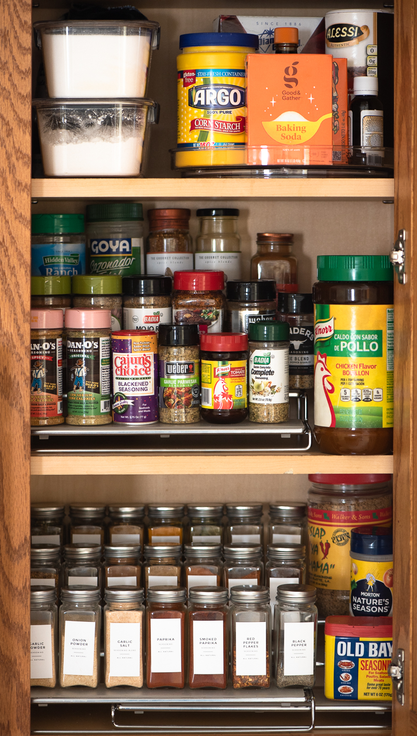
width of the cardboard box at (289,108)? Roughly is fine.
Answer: 0.1 metres
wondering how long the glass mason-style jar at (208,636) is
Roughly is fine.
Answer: 0.1 metres
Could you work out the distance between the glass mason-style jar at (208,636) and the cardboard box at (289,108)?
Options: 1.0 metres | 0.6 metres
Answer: 0.6 metres
